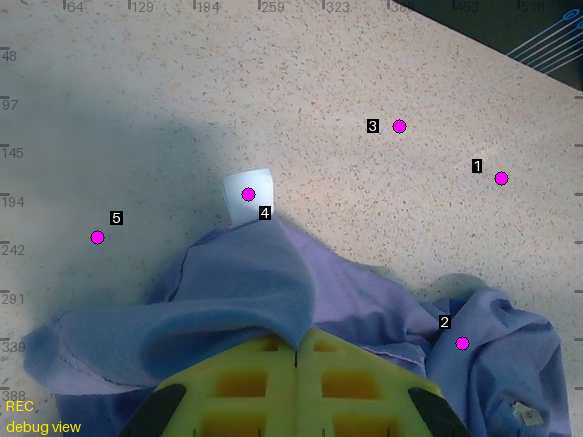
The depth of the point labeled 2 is 31.8 cm.
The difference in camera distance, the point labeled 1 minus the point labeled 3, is 7.7 cm.
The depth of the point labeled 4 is 21.0 cm.
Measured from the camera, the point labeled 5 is 21.8 cm away.
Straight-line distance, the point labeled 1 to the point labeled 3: 17.9 cm.
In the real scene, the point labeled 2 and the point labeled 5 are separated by 31.0 cm, point to point.
